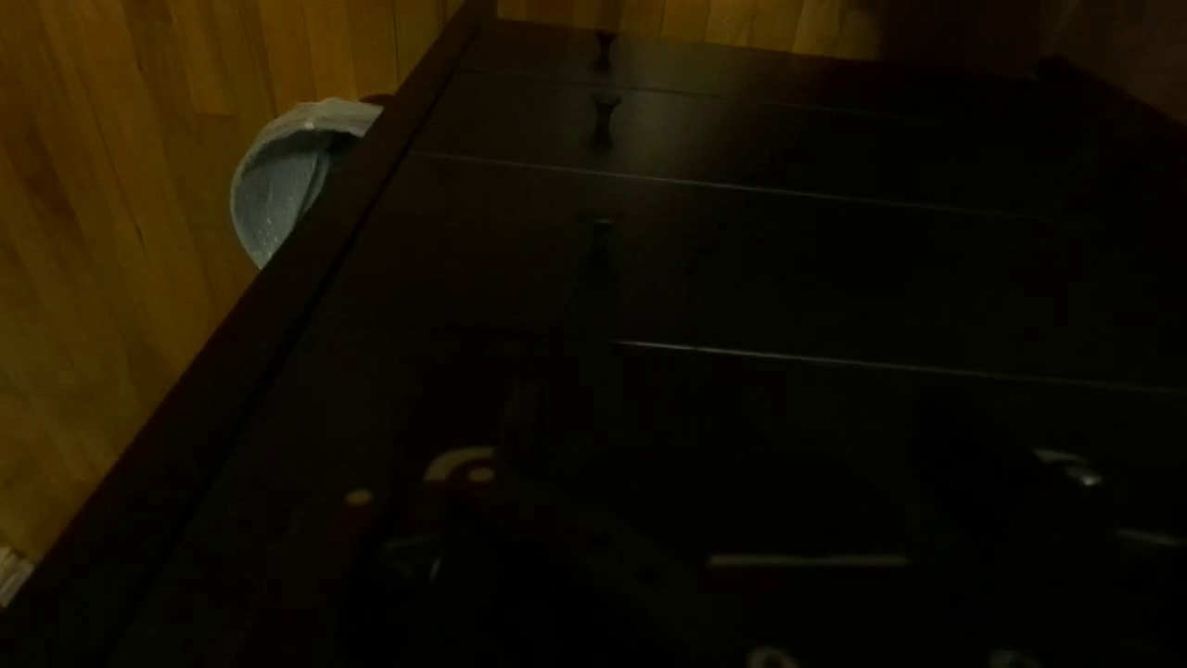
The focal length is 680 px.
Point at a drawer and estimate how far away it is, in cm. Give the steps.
Pixel: (686, 137)
Opposite edges: (435, 112), (1102, 180)
Apparent span = sqrt((1102 - 435)**2 + (180 - 112)**2) = 670 px
Actual span ~ 60.7 cm
Distance from the camera = focal length * actual span / apparent span = 680 * 60.7 / 670 = 61.6 cm
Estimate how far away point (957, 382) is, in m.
0.359
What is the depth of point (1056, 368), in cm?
38.2
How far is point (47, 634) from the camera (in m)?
0.199
